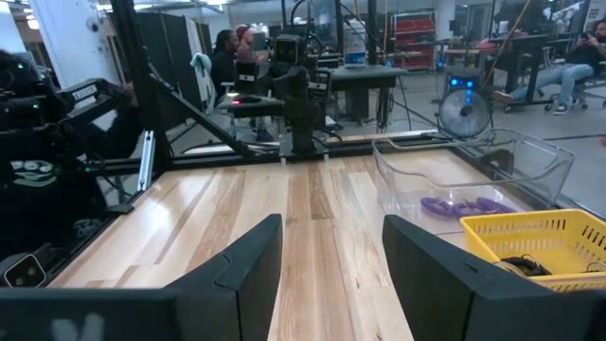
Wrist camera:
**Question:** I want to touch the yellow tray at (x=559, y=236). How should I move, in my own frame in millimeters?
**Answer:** 309mm right, 154mm down, 235mm forward

